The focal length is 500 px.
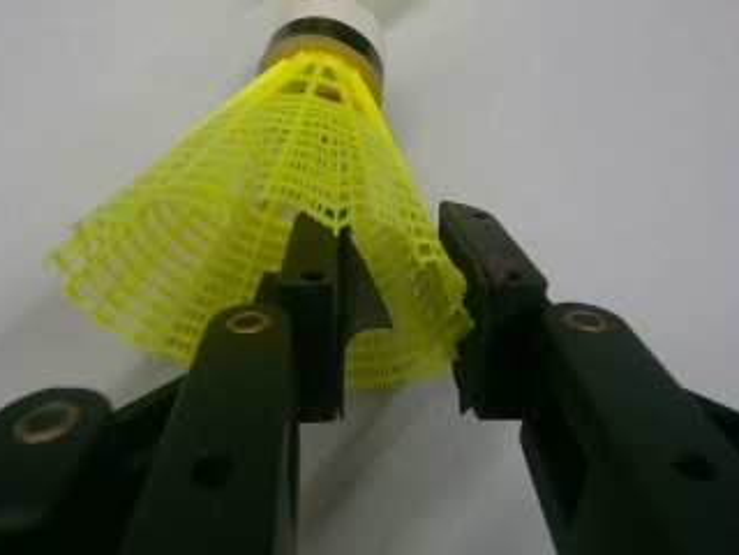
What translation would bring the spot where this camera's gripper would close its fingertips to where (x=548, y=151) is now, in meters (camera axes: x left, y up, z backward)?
(-0.043, 0.028, -0.023)

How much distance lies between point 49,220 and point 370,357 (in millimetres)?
75

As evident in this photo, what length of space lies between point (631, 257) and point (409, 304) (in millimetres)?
71

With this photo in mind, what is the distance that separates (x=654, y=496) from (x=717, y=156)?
13.1cm

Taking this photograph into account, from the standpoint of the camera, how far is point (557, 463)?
64mm

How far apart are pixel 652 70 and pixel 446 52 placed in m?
0.061

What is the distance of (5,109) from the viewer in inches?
4.45

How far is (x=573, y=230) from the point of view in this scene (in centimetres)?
12.5

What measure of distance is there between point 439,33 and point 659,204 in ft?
0.244

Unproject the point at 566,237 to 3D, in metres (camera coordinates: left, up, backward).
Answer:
(-0.049, 0.010, -0.124)

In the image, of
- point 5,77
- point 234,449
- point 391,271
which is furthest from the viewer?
point 5,77

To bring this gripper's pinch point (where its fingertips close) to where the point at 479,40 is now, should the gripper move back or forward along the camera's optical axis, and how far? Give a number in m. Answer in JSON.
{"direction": "forward", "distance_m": 0.031}

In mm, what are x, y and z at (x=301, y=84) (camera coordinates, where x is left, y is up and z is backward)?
(12, 34, -88)

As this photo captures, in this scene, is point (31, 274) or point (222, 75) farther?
point (222, 75)

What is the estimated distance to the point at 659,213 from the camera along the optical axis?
0.428 feet

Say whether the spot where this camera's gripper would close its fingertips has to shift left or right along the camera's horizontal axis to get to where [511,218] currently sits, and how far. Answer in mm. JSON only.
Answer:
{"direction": "right", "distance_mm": 31}

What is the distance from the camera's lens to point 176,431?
0.050 meters

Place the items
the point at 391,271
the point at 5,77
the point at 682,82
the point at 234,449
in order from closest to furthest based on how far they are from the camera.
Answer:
the point at 234,449
the point at 391,271
the point at 5,77
the point at 682,82

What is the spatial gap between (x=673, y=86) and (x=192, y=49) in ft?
0.436

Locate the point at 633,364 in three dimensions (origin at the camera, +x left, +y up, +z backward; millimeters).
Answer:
(-32, -10, -61)

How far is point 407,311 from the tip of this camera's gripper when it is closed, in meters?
0.023

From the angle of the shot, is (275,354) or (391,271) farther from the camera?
(391,271)

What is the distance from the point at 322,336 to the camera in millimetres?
69

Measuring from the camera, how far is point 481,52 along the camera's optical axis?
0.452 ft

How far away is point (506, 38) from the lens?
0.140 metres

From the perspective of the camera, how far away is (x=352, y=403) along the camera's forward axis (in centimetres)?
10.6

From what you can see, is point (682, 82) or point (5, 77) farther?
point (682, 82)
